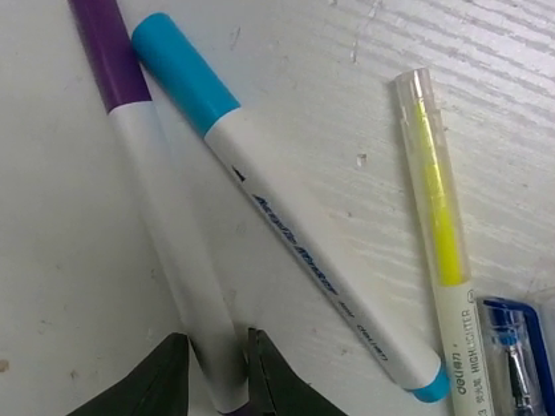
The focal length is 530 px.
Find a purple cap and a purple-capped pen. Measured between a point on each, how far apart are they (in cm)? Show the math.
Purple cap: pixel (110, 55), depth ≈ 13.4 cm
Purple-capped pen: pixel (178, 241), depth ≈ 14.6 cm
Offset in the image plane ≈ 5.0 cm
Depth offset = 14.6 − 13.4 = 1.2 cm
Distance = √(offset in the image plane² + depth offset²) = √(5.0² + 1.2²) = 5.1 cm
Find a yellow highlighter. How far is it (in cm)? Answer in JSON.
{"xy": [429, 165], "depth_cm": 13.1}
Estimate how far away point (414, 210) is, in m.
0.14
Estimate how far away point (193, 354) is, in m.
0.16
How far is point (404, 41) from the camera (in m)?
0.13
